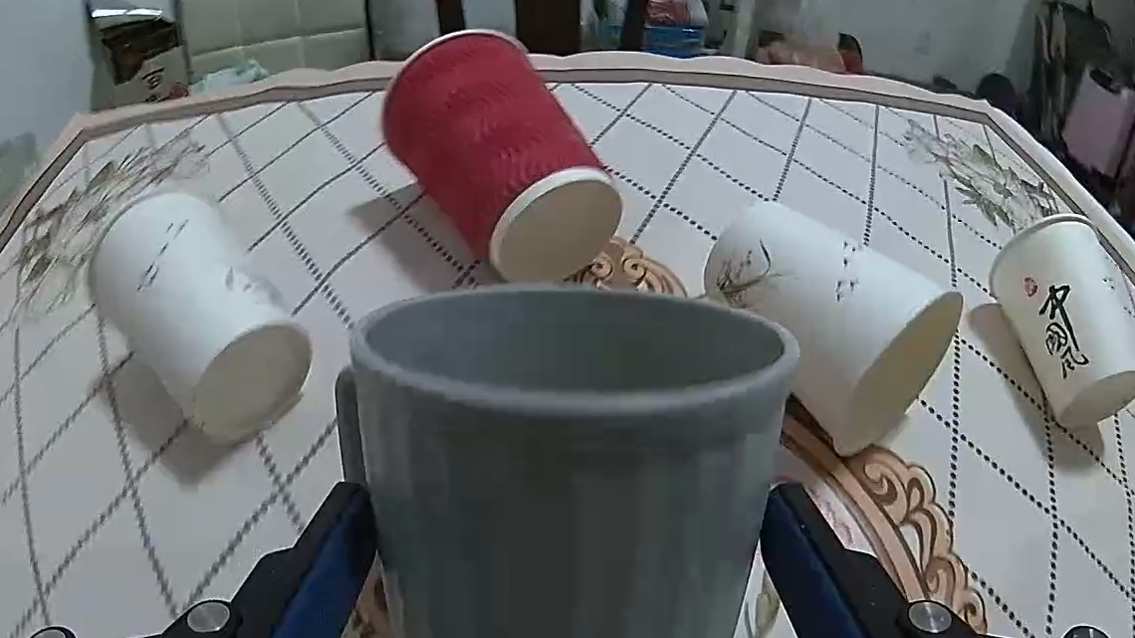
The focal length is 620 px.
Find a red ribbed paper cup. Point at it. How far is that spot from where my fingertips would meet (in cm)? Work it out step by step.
Where the fingertips would meet: at (571, 499), depth ≈ 12.9 cm
Red ribbed paper cup: at (474, 122), depth ≈ 25.0 cm
Forward = object depth − fingertip depth = 25.0 − 12.9 = 12.1 cm
Right of the fingertips ≈ -4.0 cm
Down from the fingertips ≈ -12.5 cm
Distance = √(forward² + right² + down²) = √(12.1² + (-4.0)² + (-12.5)²) = 17.9 cm
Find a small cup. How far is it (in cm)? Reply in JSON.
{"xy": [1071, 324], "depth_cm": 21.1}
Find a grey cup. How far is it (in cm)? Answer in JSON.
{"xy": [563, 460], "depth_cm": 7.9}
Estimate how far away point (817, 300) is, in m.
0.20
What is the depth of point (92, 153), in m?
0.37
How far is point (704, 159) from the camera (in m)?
0.36
